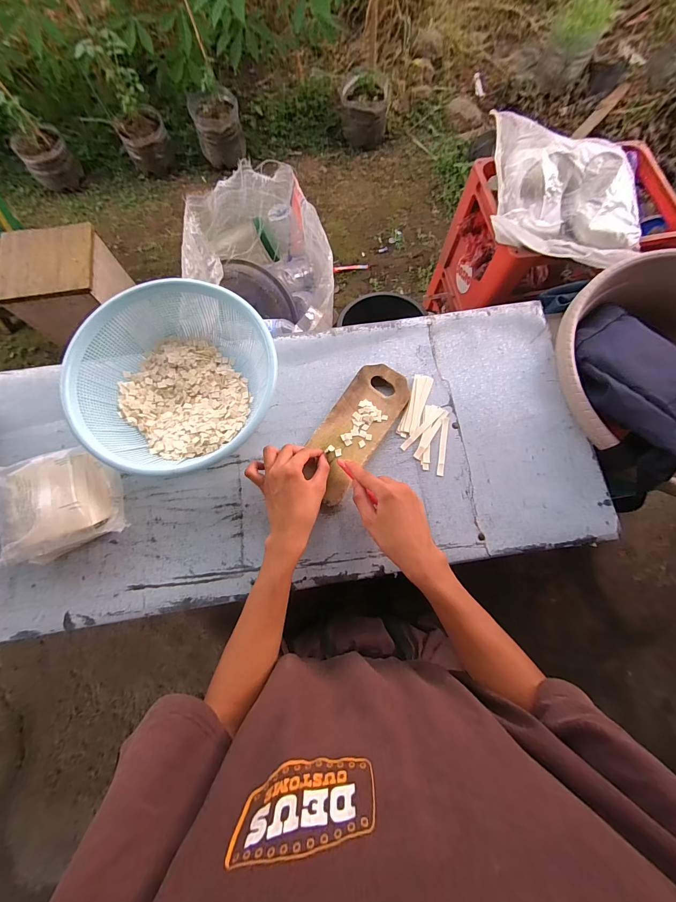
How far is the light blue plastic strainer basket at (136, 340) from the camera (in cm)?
48.2
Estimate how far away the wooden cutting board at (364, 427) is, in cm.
50.9
